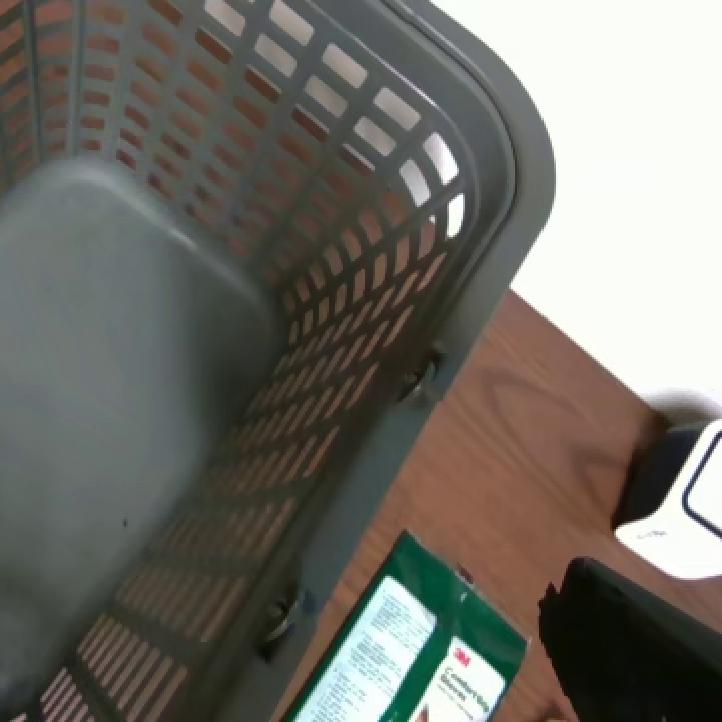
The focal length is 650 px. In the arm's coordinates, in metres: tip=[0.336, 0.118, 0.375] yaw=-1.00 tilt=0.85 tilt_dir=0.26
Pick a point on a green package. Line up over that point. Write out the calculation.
Green package: pixel (422, 660)
Going straight down, the gripper lands at: (81, 592)
Offset right in the picture ≈ 0.250 m
Offset up in the picture ≈ -0.046 m
Picture right, in the arm's axes = (cos(yaw), sin(yaw)) = (cos(-1.00), sin(-1.00)) = (0.540, -0.841)
Picture up, in the arm's axes = (-sin(yaw), cos(yaw)) = (0.841, 0.540)
Move = offset right · picture right + offset up · picture up = 0.250 · (0.540, -0.841) + (-0.046) · (0.841, 0.540) = (0.096, -0.235) m
New position = tip + move = (0.336, 0.118) + (0.096, -0.235) = (0.432, -0.117) m
Length of the move = √(0.096² + (-0.235)²) = 0.254 m
Lined up before moving (within 0.02 m)? 0.254 ≥ 0.02, so no
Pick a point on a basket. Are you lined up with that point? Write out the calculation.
Basket: pixel (97, 241)
Going straight down, the gripper lands at: (81, 592)
Offset right in the picture ≈ -0.014 m, after correcting for the viewing angle (in raw pixels, the point is right of the landing spot)
Offset up in the picture ≈ 0.249 m
Picture right, in the arm's axes = (cos(yaw), sin(yaw)) = (cos(-1.00), sin(-1.00)) = (0.540, -0.841)
Picture up, in the arm's axes = (-sin(yaw), cos(yaw)) = (0.841, 0.540)
Move = offset right · picture right + offset up · picture up = -0.014 · (0.540, -0.841) + 0.249 · (0.841, 0.540) = (0.202, 0.146) m
New position = tip + move = (0.336, 0.118) + (0.202, 0.146) = (0.538, 0.264) m
Length of the move = √(0.202² + 0.146²) = 0.249 m
Lined up (within 0.02 m)? 0.249 ≥ 0.02, so no
